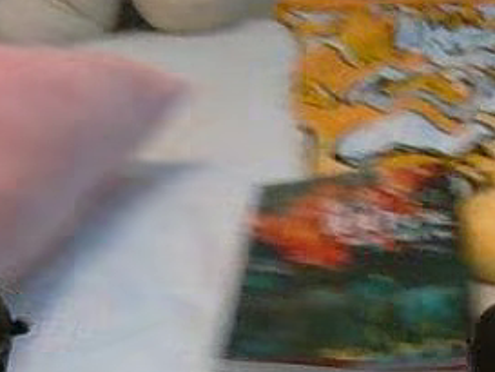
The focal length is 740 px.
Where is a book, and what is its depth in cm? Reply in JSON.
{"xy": [354, 278], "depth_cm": 43.9}
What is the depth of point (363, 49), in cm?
98.2
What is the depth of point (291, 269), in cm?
45.9
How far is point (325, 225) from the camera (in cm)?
49.3
